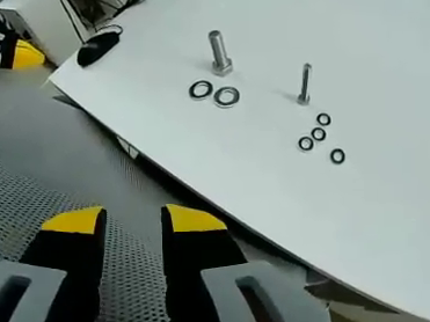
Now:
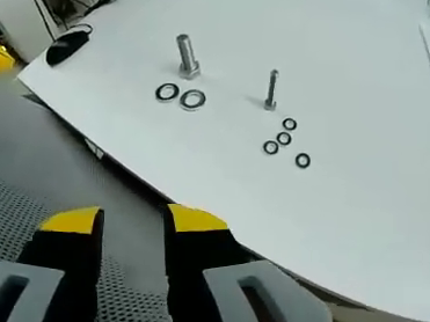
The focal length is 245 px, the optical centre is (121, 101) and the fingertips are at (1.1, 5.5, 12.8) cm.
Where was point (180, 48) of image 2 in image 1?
[212, 44]
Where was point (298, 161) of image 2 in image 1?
[332, 157]
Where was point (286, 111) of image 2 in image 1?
[320, 106]
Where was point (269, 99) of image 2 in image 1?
[302, 93]
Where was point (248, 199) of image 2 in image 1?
[283, 197]
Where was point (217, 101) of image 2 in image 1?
[250, 97]
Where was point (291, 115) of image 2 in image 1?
[325, 110]
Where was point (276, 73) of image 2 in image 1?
[309, 67]
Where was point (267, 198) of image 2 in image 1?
[301, 196]
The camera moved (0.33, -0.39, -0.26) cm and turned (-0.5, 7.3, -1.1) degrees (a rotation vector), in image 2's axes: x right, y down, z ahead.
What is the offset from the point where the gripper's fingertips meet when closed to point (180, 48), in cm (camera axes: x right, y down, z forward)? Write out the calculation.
Same point in image 1: (212, 44)
Lens distortion: small
Without the rotation = (212, 44) rotated by (0.5, -7.3, 1.1) degrees = (179, 45)
Parallax in y = 45 - 48 = -3 px, too small to triangulate
Depth ≈ 33.4 cm
Right of the camera ≈ 8.3 cm
Down from the camera ≈ -7.5 cm
From the fingertips = (right, down, depth) - fingertips = (8.3, -7.5, 33.4) - (1.1, 5.5, 12.8) = (7.2, -13.0, 20.6) cm
Is that point where the fingertips would close? no
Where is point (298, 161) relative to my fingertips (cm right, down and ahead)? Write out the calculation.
Same point in image 1: (332, 157)
Lens distortion: too large to triangulate
Depth ≈ 21.8 cm
Right of the camera ≈ 19.9 cm
Down from the camera ≈ 6.8 cm
From the fingertips = (right, down, depth) - fingertips = (19.9, 6.8, 21.8) - (1.1, 5.5, 12.8) = (18.8, 1.3, 9.0) cm
Is that point where the fingertips would close? no
